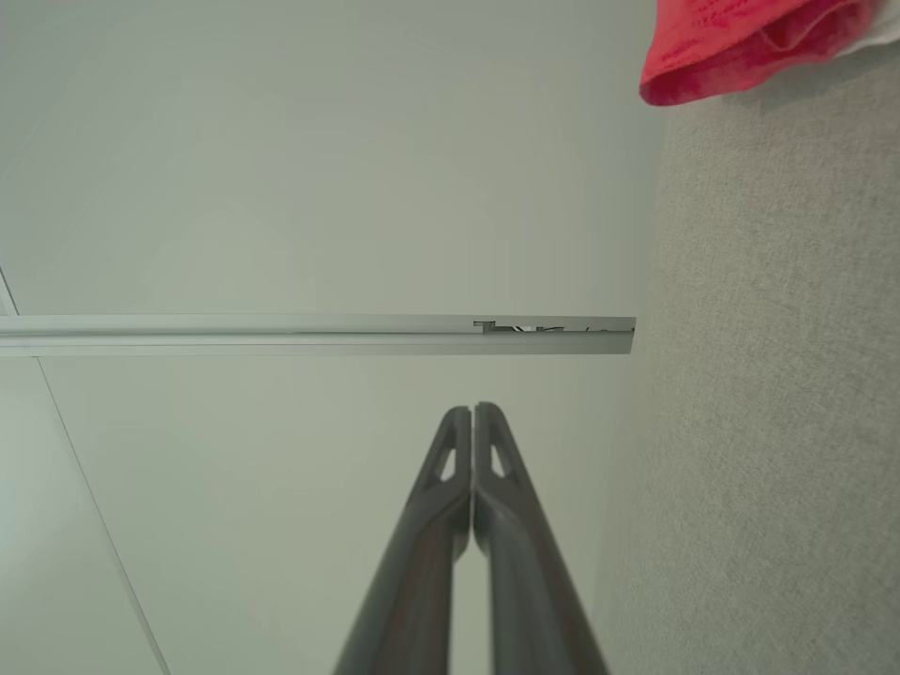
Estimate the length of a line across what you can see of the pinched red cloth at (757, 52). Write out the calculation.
True span ≈ 7.0 cm
Edge pixels: (649, 52), (837, 52)
Apparent span = 837 - 649 = 188 px
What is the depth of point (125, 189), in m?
0.674
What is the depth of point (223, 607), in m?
1.012
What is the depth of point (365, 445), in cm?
84.7
